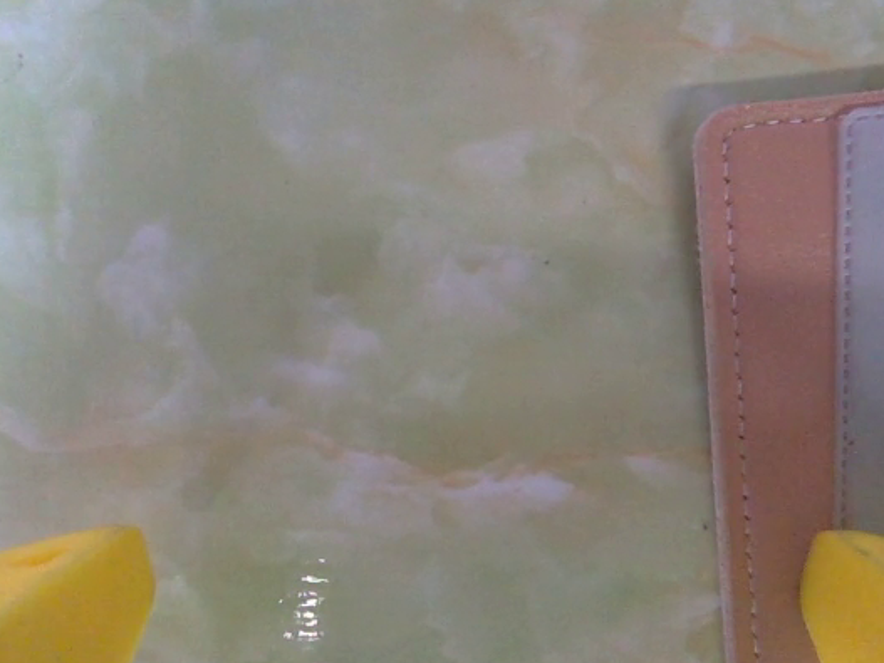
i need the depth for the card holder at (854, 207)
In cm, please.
9.2 cm
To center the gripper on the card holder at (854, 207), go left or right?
Right
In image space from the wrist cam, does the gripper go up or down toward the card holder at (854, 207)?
Up
